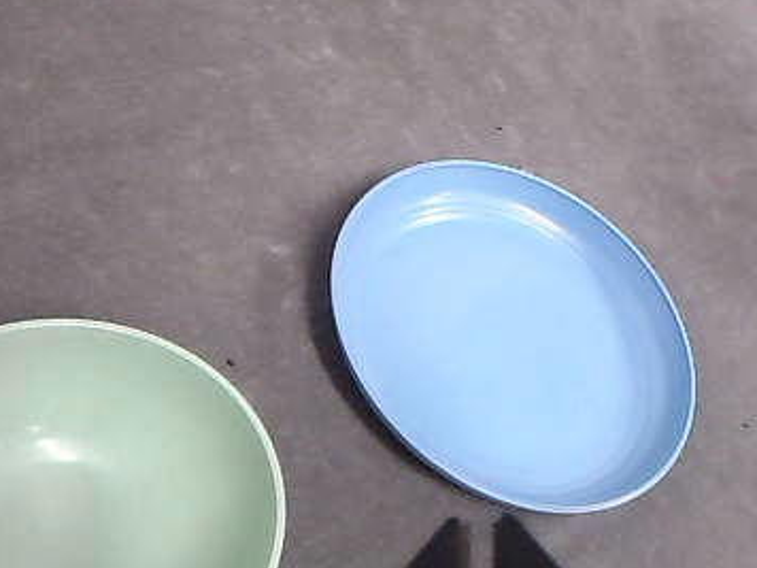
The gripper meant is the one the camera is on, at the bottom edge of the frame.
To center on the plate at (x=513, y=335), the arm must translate right.
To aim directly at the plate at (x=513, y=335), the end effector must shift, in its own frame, down.
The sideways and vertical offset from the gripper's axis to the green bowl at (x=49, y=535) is 157 mm to the left and 126 mm down.
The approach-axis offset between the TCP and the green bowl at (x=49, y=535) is 194 mm.
